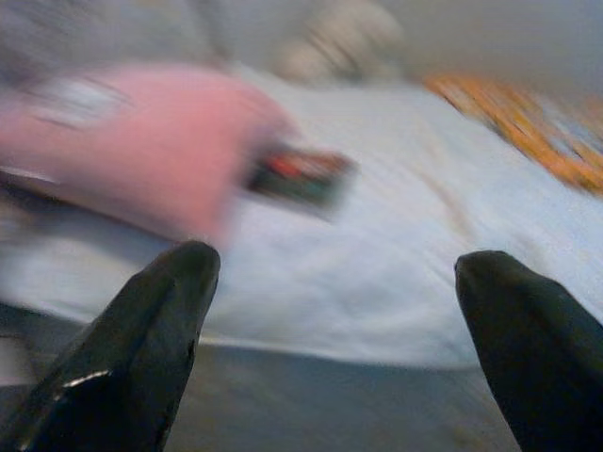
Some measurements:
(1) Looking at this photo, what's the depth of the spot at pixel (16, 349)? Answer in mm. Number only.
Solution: 387
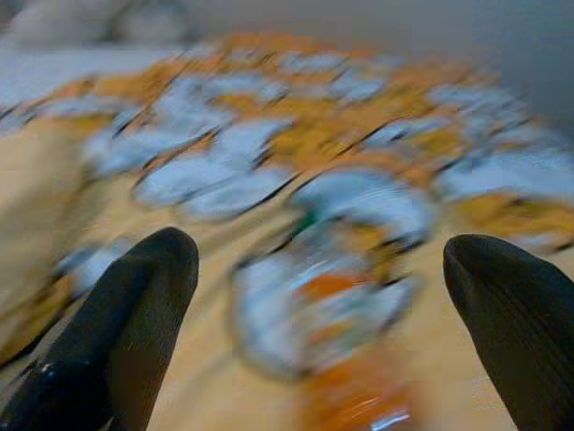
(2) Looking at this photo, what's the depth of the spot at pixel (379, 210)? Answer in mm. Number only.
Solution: 361
